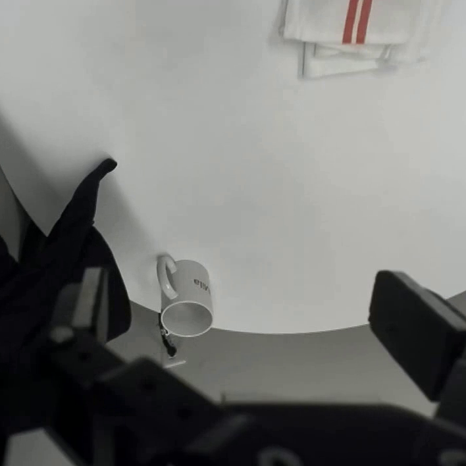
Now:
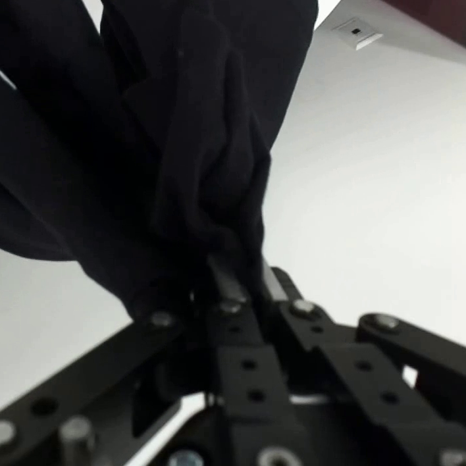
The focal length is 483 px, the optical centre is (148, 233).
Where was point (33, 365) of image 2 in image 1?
out of view
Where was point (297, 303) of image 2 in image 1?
on the gripper
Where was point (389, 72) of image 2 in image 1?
out of view
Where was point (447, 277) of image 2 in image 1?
out of view
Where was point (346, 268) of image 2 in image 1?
out of view
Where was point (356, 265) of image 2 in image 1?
out of view
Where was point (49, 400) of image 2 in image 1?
on the gripper
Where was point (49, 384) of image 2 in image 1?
on the gripper
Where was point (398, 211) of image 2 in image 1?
out of view
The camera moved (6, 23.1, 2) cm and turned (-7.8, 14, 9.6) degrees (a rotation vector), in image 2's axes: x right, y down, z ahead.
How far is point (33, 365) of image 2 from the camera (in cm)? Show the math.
Match in image 1: out of view, so can't triangulate
Estimated depth ~ 98.5 cm
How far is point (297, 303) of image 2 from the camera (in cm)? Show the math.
Match in image 1: it moves with the camera, so can't triangulate
Estimated depth ~ 13.3 cm
